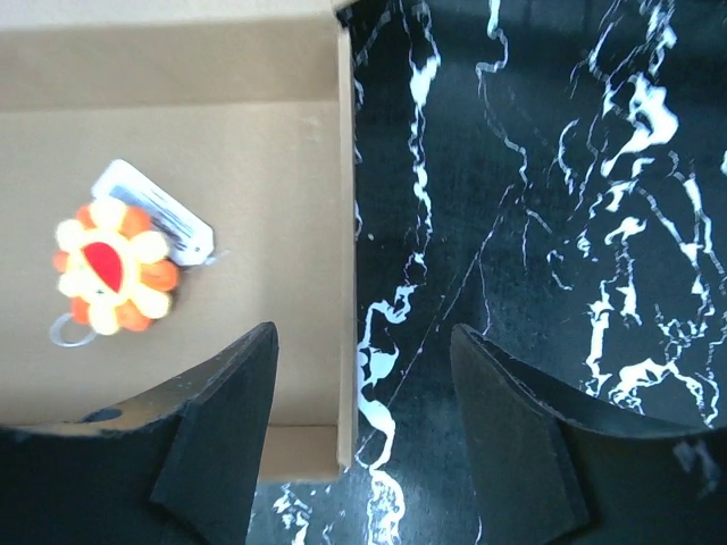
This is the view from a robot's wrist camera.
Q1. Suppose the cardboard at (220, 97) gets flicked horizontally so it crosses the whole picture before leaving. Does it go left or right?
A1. Right

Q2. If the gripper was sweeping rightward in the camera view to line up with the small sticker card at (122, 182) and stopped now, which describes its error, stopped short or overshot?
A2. Overshot

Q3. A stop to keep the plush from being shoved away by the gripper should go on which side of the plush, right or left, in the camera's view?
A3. Left

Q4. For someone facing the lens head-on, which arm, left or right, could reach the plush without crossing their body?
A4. Right

